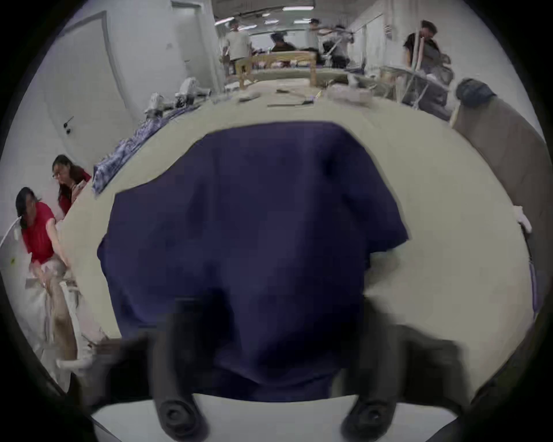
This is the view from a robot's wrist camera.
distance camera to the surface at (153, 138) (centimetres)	46.0
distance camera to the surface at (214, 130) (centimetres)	37.0
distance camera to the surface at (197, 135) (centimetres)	37.0
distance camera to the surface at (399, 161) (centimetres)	23.3
